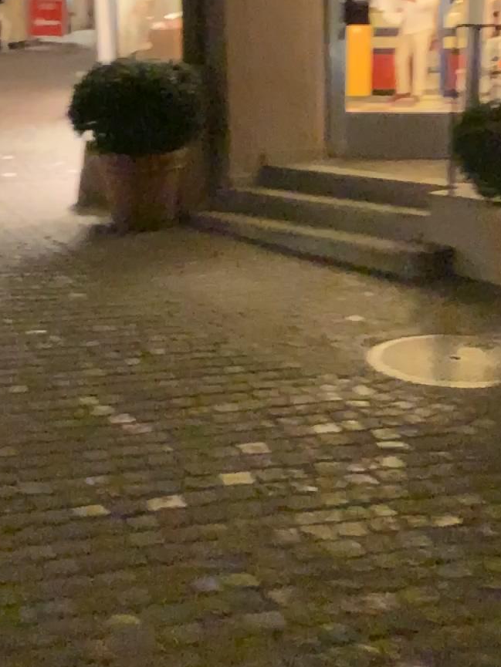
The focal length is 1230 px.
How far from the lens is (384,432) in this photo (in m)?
4.06

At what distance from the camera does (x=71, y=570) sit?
3.08 meters

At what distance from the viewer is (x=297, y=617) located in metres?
2.86

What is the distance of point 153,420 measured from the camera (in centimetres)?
414

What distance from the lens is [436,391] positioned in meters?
4.49

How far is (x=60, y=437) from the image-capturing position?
13.0ft
